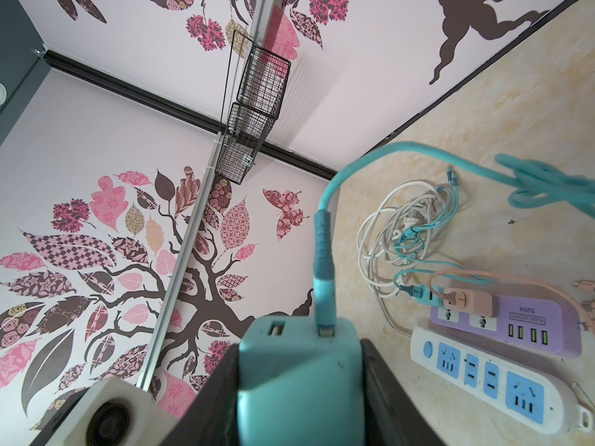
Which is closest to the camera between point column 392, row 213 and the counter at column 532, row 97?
the counter at column 532, row 97
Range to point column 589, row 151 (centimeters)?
28.7 cm
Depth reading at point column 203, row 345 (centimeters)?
71.9 cm
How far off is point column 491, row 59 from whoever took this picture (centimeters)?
46.7 cm
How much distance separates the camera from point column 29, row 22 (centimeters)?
64.2 cm
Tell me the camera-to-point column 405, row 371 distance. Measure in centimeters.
44.9 cm
